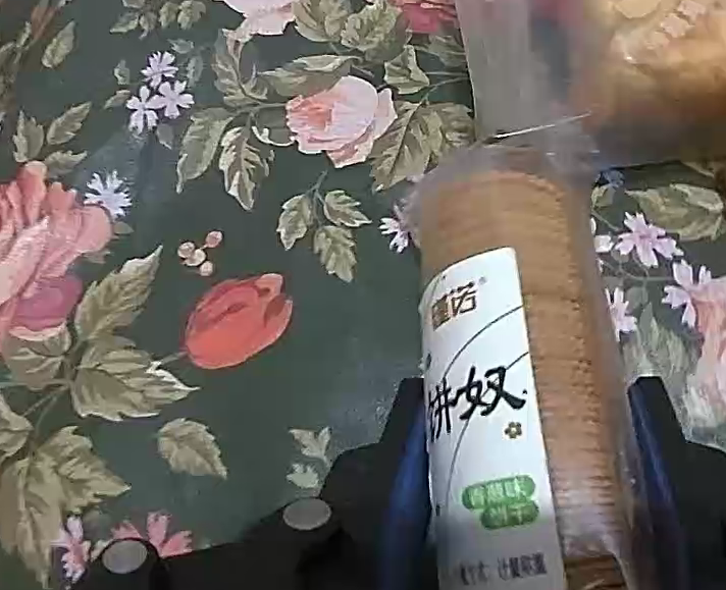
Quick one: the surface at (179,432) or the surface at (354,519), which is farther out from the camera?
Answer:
surface at (179,432)
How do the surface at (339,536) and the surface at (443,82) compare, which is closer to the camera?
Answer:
surface at (339,536)
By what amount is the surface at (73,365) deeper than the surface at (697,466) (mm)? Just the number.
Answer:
66
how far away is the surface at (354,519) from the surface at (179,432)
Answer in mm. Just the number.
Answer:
64
